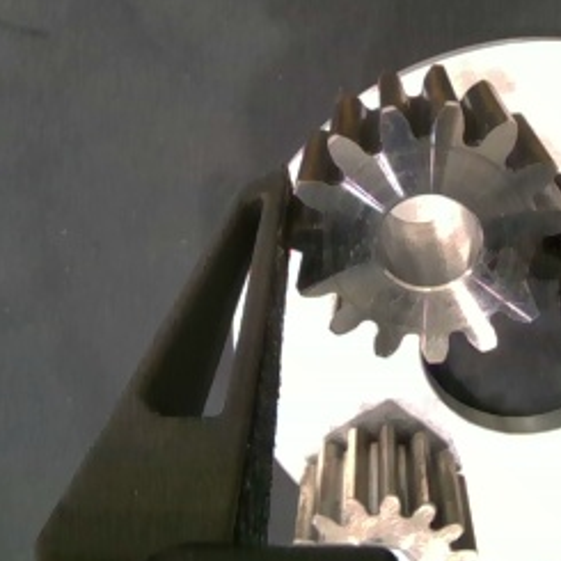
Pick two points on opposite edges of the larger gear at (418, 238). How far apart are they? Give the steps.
True size ≈ 4.6 cm
Endpoints: (377, 350), (477, 84)
Apparent size = √((477 - 377)² + (350 - 84)²) = 284 px
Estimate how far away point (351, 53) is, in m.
0.16
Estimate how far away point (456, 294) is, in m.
0.11
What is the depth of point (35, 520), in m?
0.20
